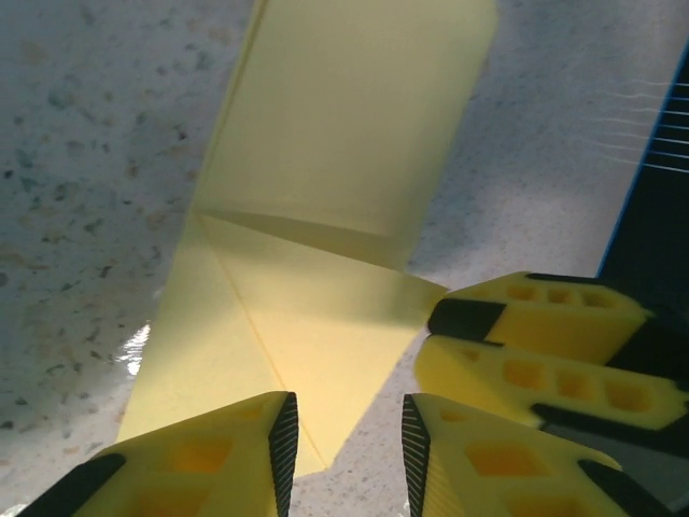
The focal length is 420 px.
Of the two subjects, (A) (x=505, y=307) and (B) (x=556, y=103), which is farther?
(B) (x=556, y=103)

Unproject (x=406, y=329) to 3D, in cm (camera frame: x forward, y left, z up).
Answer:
(18.7, -2.8, -3.2)

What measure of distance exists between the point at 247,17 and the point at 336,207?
58 mm

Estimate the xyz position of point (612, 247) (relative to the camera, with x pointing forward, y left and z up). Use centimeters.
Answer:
(58.4, -37.6, 1.5)

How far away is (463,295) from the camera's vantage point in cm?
14.4

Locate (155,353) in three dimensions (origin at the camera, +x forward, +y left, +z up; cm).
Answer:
(10.0, 4.5, -2.3)

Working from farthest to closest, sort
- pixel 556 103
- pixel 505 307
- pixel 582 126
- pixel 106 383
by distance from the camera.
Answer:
pixel 582 126, pixel 556 103, pixel 505 307, pixel 106 383

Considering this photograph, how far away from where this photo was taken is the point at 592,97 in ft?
0.947

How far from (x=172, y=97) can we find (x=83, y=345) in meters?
0.054

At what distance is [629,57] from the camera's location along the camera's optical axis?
0.326 metres

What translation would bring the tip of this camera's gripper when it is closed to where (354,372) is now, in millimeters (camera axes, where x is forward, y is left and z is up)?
(77, -3, -12)

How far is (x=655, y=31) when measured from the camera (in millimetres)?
360

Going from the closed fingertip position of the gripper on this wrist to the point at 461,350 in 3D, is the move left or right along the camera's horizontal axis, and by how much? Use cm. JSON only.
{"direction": "right", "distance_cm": 3.1}

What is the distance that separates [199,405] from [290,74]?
0.091 metres

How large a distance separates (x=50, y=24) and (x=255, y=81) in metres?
0.040

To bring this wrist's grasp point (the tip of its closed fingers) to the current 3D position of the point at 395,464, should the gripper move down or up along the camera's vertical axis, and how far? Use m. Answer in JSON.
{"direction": "down", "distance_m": 0.085}

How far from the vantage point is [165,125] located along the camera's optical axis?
0.084 m

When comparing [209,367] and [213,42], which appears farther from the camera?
[209,367]

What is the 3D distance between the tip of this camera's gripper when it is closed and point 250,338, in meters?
0.042

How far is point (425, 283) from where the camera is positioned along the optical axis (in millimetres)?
174

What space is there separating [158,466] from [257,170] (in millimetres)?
68

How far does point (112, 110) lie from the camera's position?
76mm

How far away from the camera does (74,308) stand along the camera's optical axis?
8.3cm

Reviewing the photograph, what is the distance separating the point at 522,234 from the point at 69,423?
259 mm

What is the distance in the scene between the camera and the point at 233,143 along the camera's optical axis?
9.7 centimetres

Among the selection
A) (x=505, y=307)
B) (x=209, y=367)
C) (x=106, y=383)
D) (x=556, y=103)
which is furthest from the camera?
(x=556, y=103)

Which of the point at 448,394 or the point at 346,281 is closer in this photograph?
the point at 448,394
